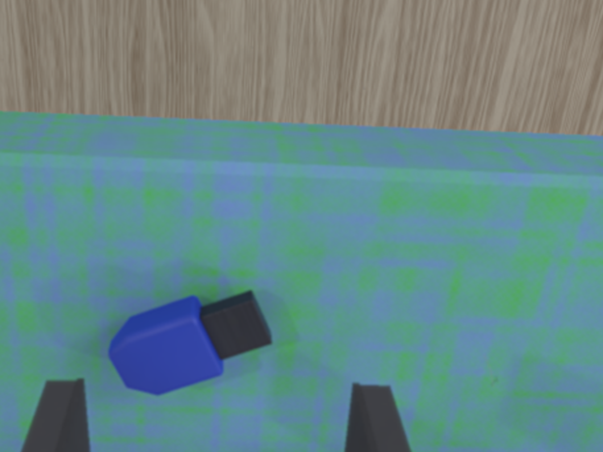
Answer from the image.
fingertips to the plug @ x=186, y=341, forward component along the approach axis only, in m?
about 0.029 m

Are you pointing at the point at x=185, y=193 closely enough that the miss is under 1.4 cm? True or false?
false

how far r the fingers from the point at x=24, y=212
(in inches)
about 2.3 in

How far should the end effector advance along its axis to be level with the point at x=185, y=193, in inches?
about 1.5 in

